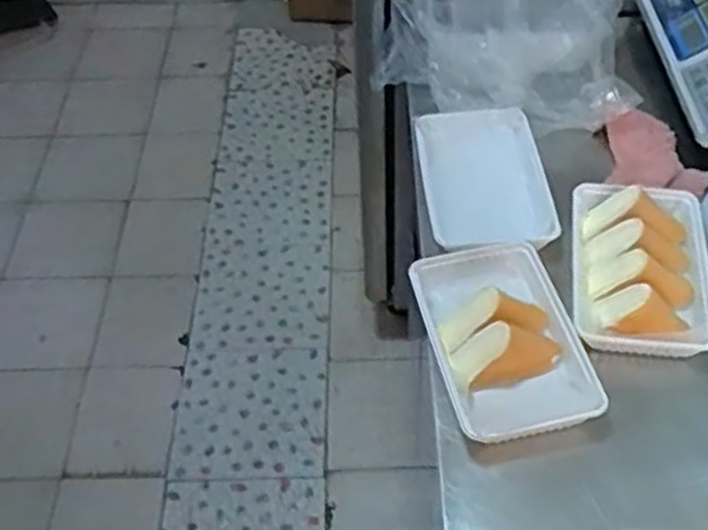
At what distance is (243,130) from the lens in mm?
2116

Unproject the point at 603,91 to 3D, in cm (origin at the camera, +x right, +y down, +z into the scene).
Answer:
(28.7, -20.0, 93.7)

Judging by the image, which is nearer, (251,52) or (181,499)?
(181,499)

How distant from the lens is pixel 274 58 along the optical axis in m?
2.273

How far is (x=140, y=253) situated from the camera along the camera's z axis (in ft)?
6.035

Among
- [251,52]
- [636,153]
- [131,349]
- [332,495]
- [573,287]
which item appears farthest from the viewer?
[251,52]

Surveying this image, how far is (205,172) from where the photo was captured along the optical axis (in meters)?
2.019

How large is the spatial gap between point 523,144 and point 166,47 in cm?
160.7

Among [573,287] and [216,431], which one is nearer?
[573,287]

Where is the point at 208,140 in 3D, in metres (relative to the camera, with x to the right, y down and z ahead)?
(-0.368, -0.315, 2.095)

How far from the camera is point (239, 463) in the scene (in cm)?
151.4

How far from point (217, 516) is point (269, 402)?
0.241m

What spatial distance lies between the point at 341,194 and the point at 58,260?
655 millimetres

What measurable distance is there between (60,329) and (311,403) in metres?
0.558

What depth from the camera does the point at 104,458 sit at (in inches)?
59.62

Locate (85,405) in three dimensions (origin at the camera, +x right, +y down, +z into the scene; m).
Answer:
(-0.524, 0.275, 1.598)

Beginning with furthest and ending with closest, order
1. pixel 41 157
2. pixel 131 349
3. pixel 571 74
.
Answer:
pixel 41 157 > pixel 131 349 > pixel 571 74

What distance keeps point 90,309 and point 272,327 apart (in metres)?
0.391

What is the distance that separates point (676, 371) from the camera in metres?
0.747

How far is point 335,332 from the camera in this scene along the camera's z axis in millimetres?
1701

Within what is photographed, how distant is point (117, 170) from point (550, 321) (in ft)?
4.865

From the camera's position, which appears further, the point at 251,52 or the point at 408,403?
the point at 251,52

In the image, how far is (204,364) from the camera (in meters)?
1.657
